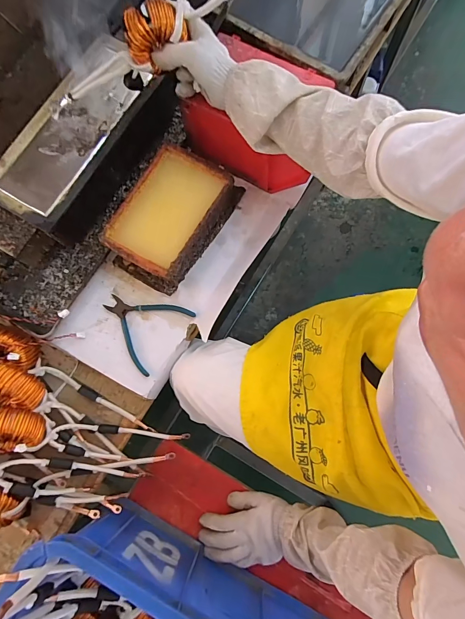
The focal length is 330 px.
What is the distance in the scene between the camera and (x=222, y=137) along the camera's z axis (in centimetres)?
56.0

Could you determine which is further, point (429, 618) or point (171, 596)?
point (171, 596)

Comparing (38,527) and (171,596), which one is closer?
(171,596)

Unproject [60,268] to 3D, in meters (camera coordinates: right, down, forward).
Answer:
(-0.296, -0.065, 0.596)

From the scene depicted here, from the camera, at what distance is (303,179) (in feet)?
1.732

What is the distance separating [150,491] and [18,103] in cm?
75.1

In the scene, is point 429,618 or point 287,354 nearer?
point 429,618

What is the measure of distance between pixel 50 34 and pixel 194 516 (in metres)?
0.792

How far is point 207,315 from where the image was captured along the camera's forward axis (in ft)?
1.797

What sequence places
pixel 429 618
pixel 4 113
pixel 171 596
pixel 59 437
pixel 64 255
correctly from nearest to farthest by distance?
pixel 429 618, pixel 171 596, pixel 59 437, pixel 64 255, pixel 4 113

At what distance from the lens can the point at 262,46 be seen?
0.624 meters

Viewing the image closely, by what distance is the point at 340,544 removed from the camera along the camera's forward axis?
403mm

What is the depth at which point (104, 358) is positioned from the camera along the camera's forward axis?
1.807ft

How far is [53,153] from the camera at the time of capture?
0.555 m

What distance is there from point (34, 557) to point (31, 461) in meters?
0.137

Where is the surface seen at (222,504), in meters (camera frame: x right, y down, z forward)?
(-0.016, 0.340, 0.547)

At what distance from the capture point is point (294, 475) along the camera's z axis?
0.486 metres

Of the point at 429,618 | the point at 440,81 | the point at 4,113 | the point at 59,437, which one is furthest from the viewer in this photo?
the point at 440,81

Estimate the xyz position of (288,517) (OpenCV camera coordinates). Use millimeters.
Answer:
(89, 333, 496)

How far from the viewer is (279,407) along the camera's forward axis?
46.9 cm

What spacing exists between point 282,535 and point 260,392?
232 mm

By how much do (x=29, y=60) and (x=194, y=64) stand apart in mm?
439

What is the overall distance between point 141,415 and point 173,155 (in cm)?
43.6
